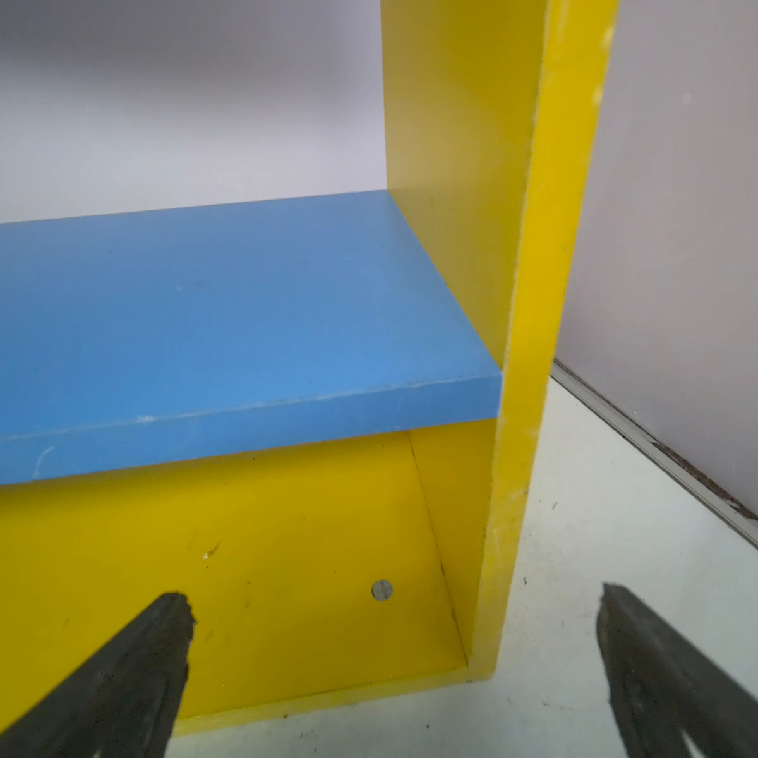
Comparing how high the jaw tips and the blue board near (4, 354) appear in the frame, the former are lower.
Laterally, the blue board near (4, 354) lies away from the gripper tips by 10.6 centimeters left.
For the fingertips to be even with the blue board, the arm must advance 4.9 centimeters.
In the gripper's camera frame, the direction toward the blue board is up.
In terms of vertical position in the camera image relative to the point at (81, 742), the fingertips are further up.
